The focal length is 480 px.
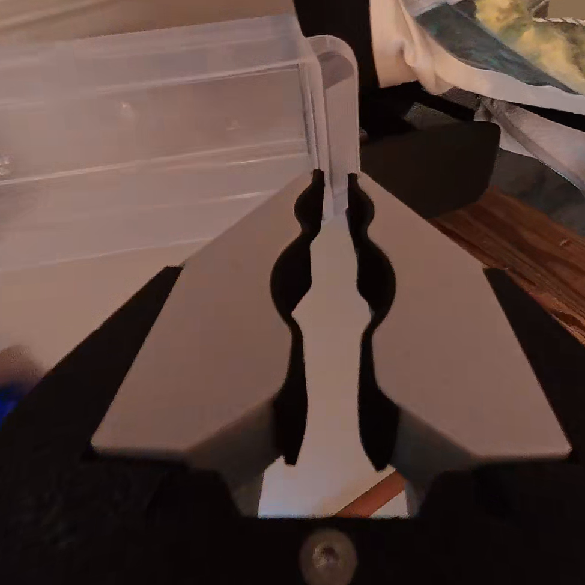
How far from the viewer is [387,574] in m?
0.053

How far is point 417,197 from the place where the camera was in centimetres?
45.8

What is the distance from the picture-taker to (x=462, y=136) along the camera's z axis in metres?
0.440

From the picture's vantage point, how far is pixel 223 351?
82 mm

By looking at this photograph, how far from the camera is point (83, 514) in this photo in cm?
6.4

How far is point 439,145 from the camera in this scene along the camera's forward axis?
432mm

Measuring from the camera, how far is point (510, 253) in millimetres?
844

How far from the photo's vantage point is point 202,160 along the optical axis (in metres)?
0.175

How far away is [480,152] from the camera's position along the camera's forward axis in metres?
0.464
